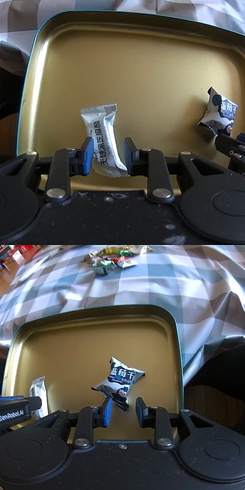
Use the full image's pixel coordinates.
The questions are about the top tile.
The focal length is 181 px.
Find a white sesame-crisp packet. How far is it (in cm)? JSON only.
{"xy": [102, 138], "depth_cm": 18.4}
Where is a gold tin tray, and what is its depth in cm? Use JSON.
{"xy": [153, 64], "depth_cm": 22.4}
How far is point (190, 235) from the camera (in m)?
0.039
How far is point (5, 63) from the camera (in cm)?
25.4
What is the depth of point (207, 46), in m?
0.226
